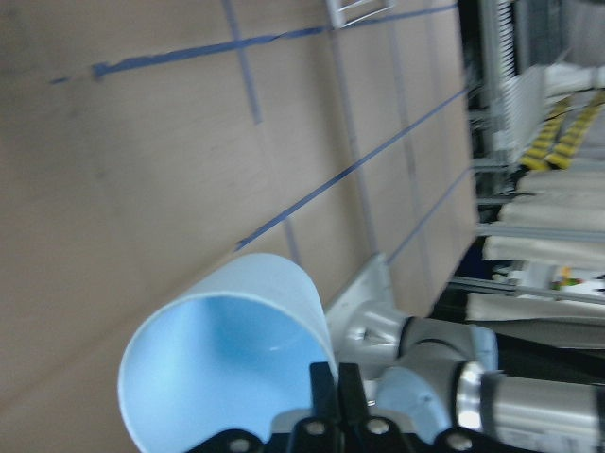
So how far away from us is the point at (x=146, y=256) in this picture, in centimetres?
Its depth is about 46.1 cm.

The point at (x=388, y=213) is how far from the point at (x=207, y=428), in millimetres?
They're about 793 mm apart.

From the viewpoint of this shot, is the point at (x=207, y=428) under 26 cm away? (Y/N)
Y

